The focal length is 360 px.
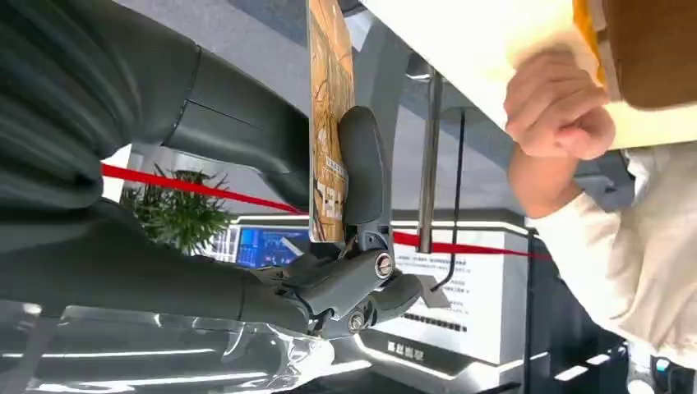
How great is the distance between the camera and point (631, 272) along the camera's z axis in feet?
1.803

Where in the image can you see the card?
(328, 123)
